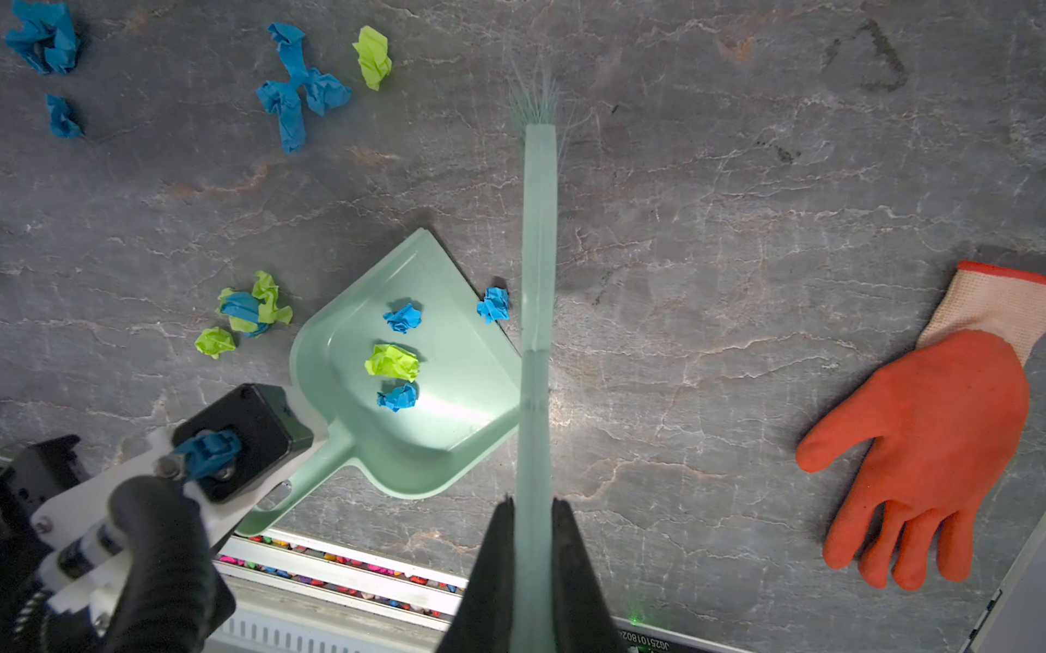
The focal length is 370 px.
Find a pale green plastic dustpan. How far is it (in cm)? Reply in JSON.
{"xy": [415, 447], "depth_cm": 28.0}
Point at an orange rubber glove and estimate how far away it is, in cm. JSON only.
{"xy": [942, 406], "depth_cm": 23.1}
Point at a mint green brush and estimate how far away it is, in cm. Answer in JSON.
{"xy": [531, 103], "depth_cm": 23.2}
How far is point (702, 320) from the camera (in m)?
0.253
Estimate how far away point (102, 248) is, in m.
0.274
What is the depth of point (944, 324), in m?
0.236
